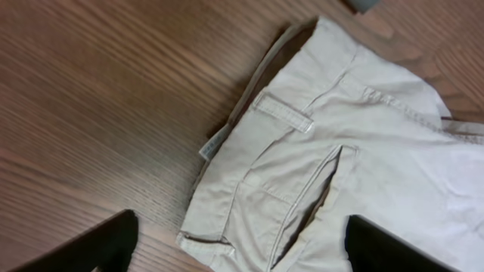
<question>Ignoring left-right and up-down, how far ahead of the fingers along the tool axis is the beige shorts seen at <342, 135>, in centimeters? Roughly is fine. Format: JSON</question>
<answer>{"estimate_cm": 13}</answer>
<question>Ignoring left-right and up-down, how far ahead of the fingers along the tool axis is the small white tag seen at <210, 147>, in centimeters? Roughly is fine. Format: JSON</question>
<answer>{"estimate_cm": 13}</answer>
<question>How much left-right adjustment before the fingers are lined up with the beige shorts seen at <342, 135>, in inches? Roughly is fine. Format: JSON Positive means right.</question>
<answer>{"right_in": 4}</answer>
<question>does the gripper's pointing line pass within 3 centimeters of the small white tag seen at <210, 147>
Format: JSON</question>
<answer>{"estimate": false}</answer>
